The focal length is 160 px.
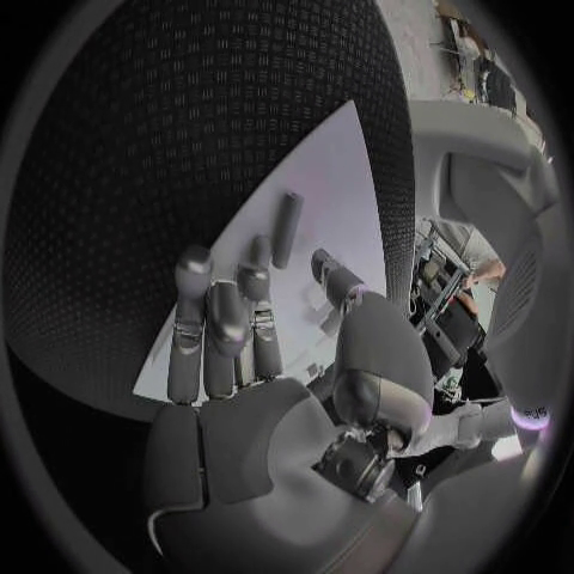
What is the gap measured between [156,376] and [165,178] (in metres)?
0.200

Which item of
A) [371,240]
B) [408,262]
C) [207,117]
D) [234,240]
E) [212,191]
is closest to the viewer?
[207,117]

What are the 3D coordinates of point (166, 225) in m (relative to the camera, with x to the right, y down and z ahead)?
(-0.083, -0.035, 0.094)

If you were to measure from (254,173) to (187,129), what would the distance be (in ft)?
0.169

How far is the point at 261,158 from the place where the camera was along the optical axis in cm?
9.7

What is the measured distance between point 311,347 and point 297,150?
0.243 meters

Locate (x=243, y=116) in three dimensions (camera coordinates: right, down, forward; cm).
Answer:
(-2.5, -8.6, 7.8)

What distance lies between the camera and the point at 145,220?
0.085m

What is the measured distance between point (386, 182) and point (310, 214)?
0.106m

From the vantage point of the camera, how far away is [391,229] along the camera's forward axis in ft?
0.637

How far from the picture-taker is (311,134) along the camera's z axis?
3.74 inches

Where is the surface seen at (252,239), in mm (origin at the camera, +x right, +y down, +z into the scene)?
(-24, -29, 124)

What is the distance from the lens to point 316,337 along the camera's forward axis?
10.21 inches

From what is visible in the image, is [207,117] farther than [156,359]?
No

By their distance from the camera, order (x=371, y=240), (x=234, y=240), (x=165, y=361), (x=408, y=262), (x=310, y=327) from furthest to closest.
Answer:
(x=408, y=262)
(x=310, y=327)
(x=371, y=240)
(x=165, y=361)
(x=234, y=240)

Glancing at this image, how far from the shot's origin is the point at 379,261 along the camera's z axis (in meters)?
0.218

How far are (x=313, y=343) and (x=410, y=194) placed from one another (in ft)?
0.811

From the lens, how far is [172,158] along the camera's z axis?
0.245 ft

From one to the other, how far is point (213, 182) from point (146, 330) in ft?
0.451

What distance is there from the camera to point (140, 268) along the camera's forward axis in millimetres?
99

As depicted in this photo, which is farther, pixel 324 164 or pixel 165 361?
pixel 165 361

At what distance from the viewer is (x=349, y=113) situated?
0.093 meters

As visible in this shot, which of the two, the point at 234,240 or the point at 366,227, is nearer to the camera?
the point at 234,240
